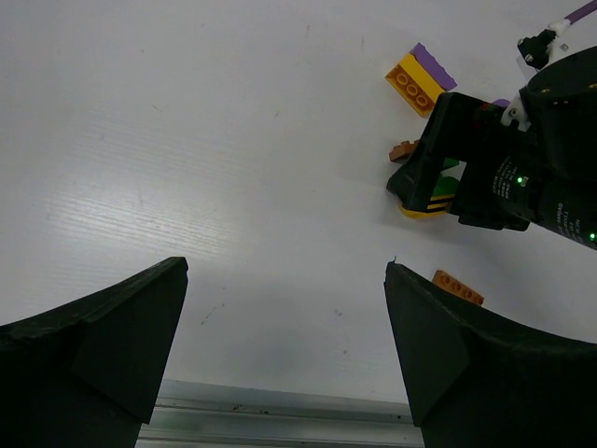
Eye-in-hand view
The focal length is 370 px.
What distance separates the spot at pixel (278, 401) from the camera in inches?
14.0
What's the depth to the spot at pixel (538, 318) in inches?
17.1
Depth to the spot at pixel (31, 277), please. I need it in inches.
12.1
